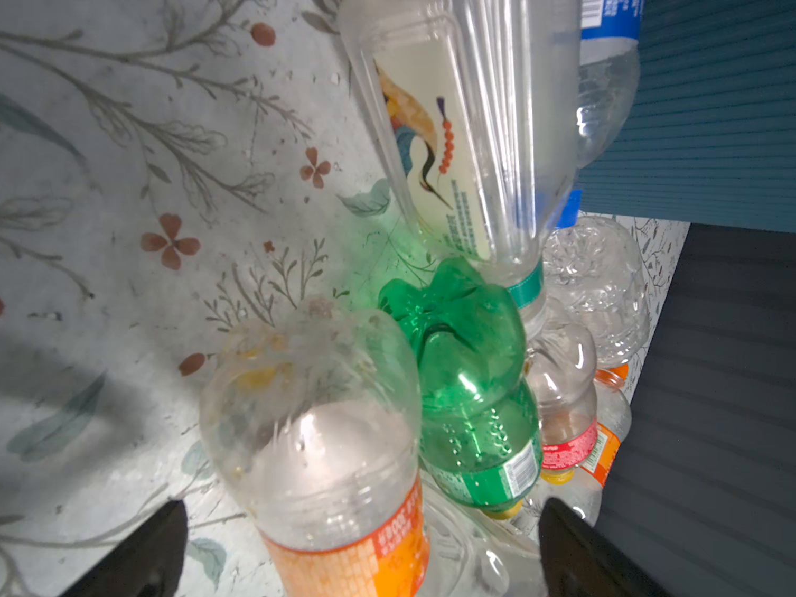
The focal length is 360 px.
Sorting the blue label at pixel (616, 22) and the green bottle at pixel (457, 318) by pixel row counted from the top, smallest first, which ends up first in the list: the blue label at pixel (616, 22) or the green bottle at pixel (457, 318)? the blue label
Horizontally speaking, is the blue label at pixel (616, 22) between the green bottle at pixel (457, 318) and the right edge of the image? yes
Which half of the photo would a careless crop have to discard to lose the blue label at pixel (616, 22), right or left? right
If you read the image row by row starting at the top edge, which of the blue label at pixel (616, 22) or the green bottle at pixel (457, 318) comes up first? the blue label
